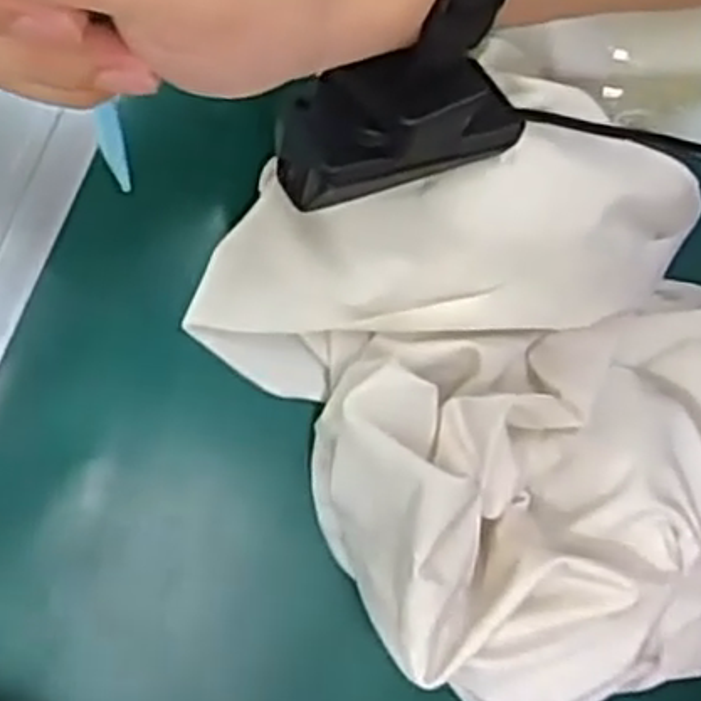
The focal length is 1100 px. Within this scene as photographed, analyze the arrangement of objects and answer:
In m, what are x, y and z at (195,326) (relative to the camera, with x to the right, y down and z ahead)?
(-0.052, -0.008, 0.369)

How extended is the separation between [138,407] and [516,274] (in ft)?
0.440

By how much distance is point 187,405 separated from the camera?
37.6 centimetres

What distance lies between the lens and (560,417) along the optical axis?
0.356 metres

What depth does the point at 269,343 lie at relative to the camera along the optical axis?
0.373m

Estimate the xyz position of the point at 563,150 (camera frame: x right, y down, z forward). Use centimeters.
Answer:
(6.8, -6.4, 35.1)

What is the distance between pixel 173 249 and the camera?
0.369 m

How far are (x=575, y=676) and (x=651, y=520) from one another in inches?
2.23

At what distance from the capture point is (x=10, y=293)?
14.12 inches

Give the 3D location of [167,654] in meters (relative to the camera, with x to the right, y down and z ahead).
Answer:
(-0.061, 0.102, 0.370)

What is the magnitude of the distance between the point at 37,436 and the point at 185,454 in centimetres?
5.0

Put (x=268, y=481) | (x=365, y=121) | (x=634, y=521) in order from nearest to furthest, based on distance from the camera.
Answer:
(x=365, y=121), (x=634, y=521), (x=268, y=481)

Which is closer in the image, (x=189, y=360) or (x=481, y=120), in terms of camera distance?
(x=481, y=120)

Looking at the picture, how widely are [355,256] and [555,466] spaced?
0.095 metres

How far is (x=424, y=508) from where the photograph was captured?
1.029 feet

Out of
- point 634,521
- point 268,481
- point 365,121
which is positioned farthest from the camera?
point 268,481

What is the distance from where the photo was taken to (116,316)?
36.8 cm

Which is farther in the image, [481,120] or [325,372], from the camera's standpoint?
[325,372]

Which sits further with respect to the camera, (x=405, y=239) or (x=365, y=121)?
(x=405, y=239)

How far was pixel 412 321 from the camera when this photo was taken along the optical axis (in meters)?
0.359

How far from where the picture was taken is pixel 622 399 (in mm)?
361

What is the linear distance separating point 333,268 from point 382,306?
0.069ft

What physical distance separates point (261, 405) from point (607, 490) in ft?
0.391
